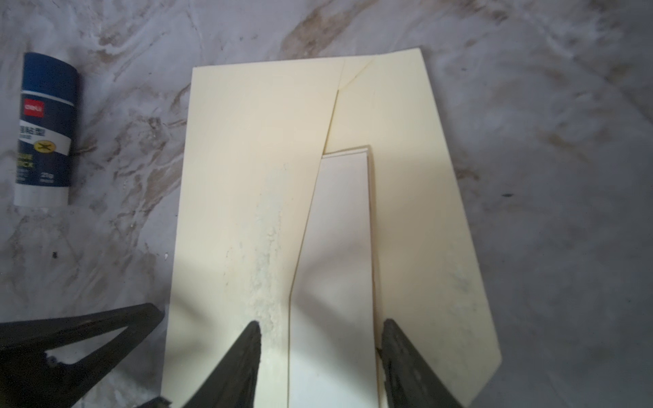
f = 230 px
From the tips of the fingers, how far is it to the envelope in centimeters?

9.9 cm

